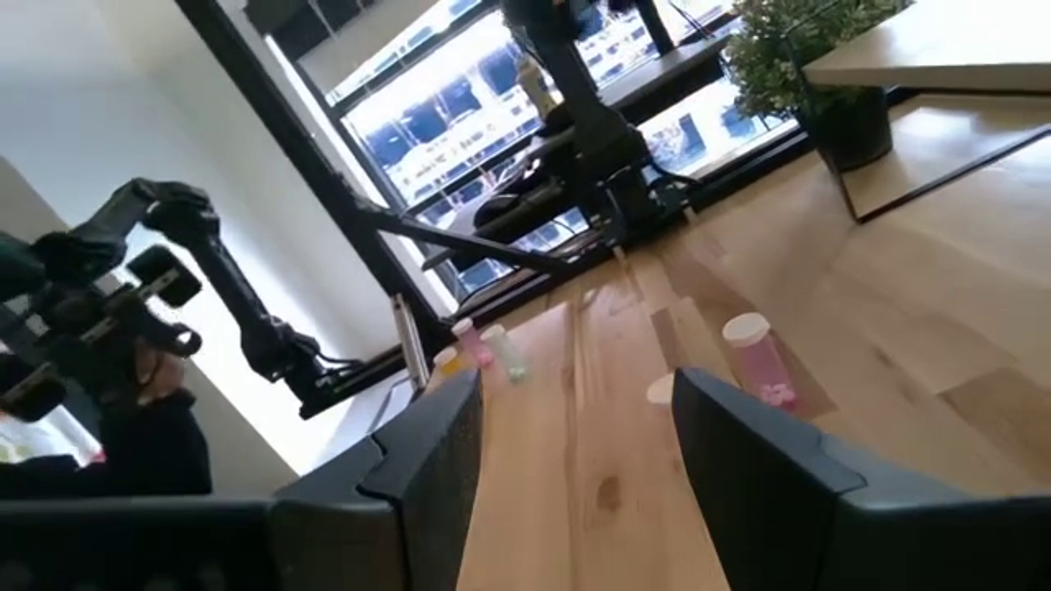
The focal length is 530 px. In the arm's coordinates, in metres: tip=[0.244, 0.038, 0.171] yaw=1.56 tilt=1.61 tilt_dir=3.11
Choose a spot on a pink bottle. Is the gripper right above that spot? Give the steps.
Pink bottle: at (746, 330)
Going straight down, the gripper lands: below the image
Error right in the image ≈ 0.066 m
Error up in the image ≈ 0.206 m
Image right, in the arm's axes = (cos(yaw), sin(yaw)) = (cos(1.56), sin(1.56)) = (0.011, 1.000)
Image up, in the arm's axes = (-sin(yaw), cos(yaw)) = (-1.000, 0.011)
Move = error right · image right + error up · image up = 0.066 · (0.011, 1.000) + 0.206 · (-1.000, 0.011) = (-0.205, 0.068) m
Goal = tip + move = (0.244, 0.038) + (-0.205, 0.068) = (0.039, 0.106) m
Distance to move = √((-0.205)² + 0.068²) = 0.216 m
Lined up (within 0.02 m)? 0.216 ≥ 0.02, so no
